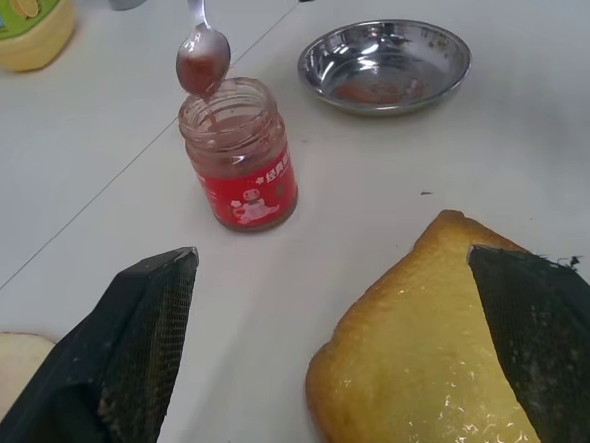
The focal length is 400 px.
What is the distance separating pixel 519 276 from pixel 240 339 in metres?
0.157

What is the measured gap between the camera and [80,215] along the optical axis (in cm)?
28.5

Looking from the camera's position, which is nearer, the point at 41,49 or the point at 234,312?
the point at 234,312

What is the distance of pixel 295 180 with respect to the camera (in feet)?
0.835

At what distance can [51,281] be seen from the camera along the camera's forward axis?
24.9 cm

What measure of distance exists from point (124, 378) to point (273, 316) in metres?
0.154

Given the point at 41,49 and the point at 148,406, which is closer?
the point at 148,406

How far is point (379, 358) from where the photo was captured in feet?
0.549

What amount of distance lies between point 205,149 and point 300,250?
0.081 meters

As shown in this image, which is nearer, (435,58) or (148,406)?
(148,406)

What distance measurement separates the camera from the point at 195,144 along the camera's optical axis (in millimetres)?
205

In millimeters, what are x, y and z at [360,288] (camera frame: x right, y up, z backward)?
(36, -37, -216)

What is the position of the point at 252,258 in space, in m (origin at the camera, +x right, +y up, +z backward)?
(-0.026, -0.023, -0.240)

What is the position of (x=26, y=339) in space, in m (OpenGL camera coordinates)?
(-0.145, -0.064, -0.211)

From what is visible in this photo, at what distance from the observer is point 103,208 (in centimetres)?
28.6

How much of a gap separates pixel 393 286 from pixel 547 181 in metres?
0.138

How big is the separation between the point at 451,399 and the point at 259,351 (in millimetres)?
93

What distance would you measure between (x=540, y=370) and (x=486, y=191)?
7.80 inches

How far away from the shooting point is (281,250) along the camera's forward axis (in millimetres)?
241

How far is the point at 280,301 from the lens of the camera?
21.7cm

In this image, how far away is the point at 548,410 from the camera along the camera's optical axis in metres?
0.069

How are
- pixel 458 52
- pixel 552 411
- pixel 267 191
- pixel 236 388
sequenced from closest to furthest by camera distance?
pixel 552 411, pixel 236 388, pixel 267 191, pixel 458 52

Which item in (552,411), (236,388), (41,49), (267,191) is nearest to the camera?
(552,411)
